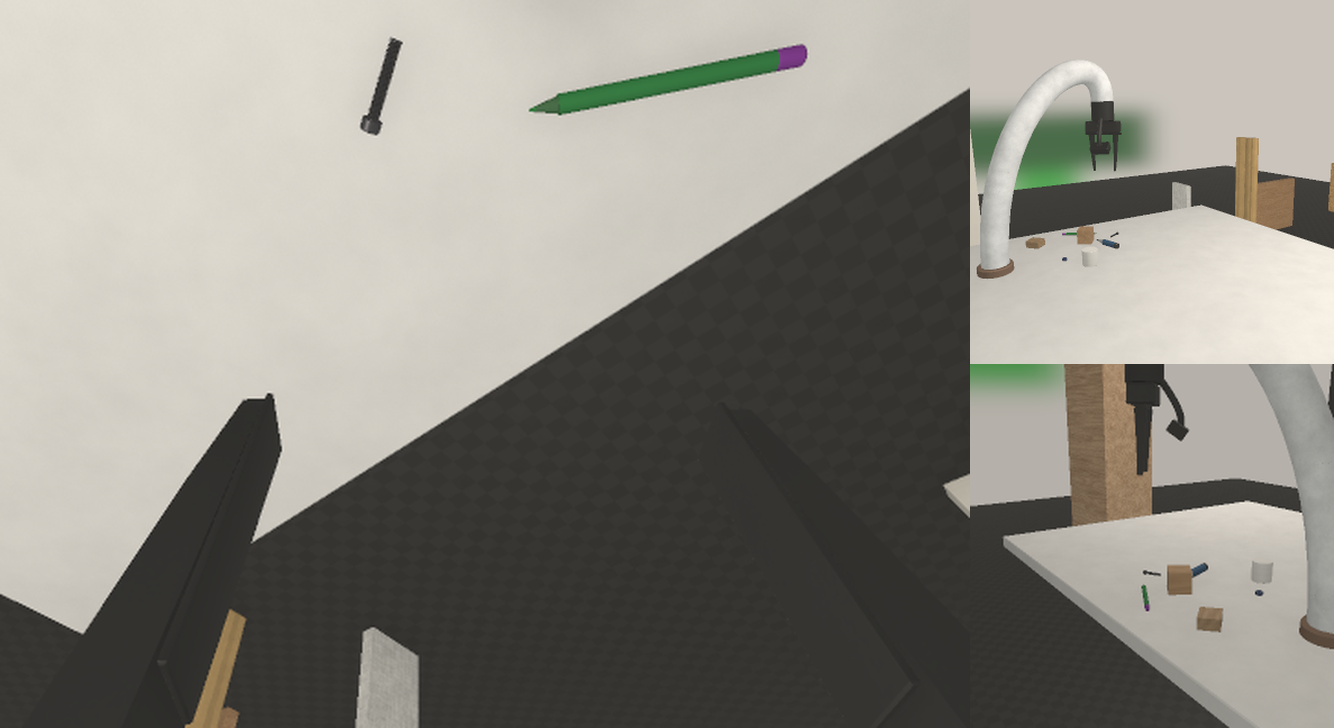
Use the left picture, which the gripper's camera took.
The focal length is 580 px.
### What's the left-right separation from the fingertips to the bolt seen at [382, 90]? Measure in millimeters. Just the number. Positive means left.
+32

### What's the left-right separation from the fingertips to the pen seen at [675, 80]? Measure in millimeters. Just the number. Use signs: + is left.
-95

### depth from camera for the bolt seen at [382, 90]
Measure in millimeters. Just the number.
255

